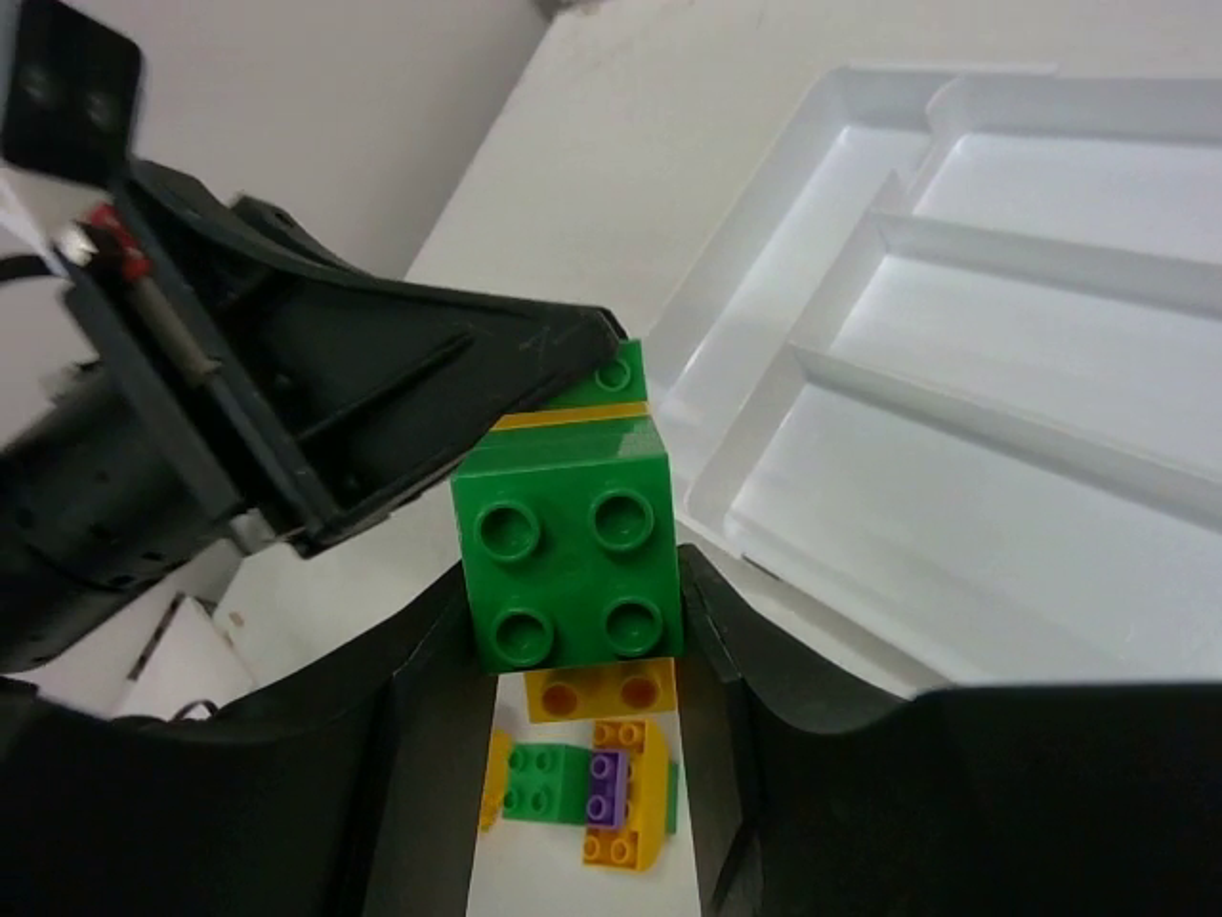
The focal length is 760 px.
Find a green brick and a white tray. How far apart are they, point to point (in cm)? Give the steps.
Green brick: at (548, 774), depth ≈ 31.7 cm
White tray: at (936, 358), depth ≈ 35.7 cm
Gap in the image plane ≈ 25.6 cm
Depth gap = 35.7 - 31.7 = 4.0 cm
Total distance = √(gap in the image plane² + depth gap²) = √(25.6² + 4.0²) = 25.9 cm
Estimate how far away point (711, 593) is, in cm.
11.4
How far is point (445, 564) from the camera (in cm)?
51.6
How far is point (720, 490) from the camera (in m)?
0.381
